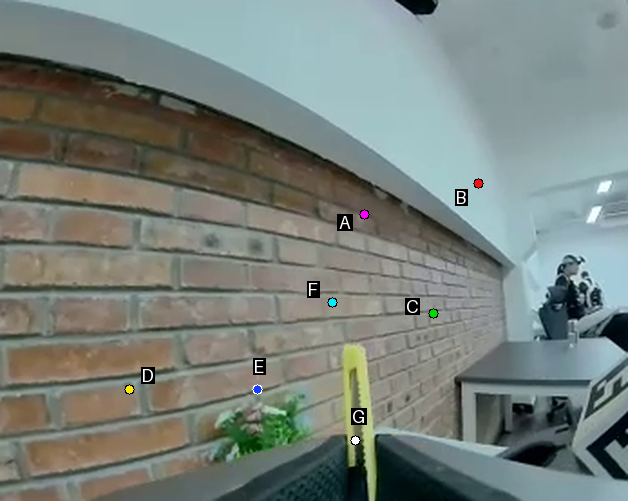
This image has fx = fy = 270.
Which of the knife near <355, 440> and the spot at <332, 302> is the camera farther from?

The spot at <332, 302>

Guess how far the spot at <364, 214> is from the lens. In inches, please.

Approximately 31.9 inches

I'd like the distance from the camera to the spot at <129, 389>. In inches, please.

Approximately 13.1 inches

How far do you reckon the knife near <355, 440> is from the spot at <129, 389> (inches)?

Approximately 15.2 inches

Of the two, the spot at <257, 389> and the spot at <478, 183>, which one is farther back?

The spot at <478, 183>

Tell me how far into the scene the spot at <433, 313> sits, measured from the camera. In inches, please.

Approximately 39.3 inches

